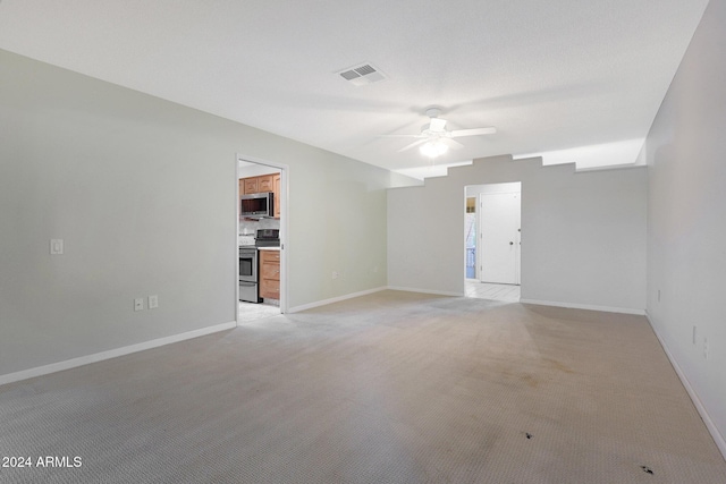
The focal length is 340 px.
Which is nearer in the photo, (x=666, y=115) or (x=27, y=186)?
(x=27, y=186)

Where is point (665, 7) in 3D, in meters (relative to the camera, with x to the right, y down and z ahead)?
(1.82, -1.42, 2.04)

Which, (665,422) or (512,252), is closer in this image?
(665,422)

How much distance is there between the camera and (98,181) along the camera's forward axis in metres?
2.97

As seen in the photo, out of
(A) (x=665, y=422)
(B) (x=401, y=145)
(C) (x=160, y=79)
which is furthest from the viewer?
(B) (x=401, y=145)

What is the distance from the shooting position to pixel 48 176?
2695 millimetres

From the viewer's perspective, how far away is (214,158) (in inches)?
153

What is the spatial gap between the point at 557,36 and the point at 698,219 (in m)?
1.53

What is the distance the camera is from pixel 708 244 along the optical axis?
2.00 metres

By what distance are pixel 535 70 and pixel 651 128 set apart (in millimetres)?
2561

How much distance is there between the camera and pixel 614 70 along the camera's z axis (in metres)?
2.85

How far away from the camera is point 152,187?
3322 millimetres

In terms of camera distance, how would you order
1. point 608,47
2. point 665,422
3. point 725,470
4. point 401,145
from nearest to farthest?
point 725,470, point 665,422, point 608,47, point 401,145

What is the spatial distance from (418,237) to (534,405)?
464cm

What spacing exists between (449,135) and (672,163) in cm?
203

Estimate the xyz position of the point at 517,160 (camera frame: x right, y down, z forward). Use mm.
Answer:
(2552, -1346, 5586)

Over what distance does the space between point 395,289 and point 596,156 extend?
438 centimetres

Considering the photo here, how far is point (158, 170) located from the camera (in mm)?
3369

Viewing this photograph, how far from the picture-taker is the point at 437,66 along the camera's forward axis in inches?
108

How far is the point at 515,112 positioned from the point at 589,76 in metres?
0.89

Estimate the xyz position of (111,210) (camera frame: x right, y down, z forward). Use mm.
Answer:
(-2258, -285, 3045)

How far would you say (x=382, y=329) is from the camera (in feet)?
13.1
